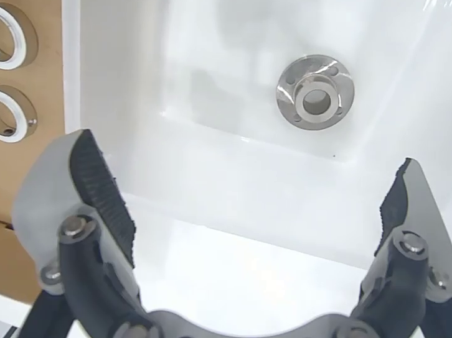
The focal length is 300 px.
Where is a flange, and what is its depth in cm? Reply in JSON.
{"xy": [294, 86], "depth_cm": 21.2}
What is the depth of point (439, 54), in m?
0.20
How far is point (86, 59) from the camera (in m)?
0.14
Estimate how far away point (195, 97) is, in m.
0.23
